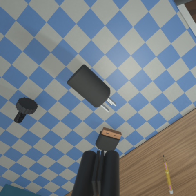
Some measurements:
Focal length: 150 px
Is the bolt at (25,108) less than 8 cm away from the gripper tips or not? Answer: no
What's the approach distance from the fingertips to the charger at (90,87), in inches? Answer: 3 in
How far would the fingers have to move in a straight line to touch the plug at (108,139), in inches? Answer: 5 in
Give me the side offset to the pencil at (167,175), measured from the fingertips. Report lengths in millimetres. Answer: 104 mm to the right
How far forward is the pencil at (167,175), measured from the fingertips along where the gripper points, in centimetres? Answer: 10 cm
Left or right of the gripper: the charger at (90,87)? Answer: left
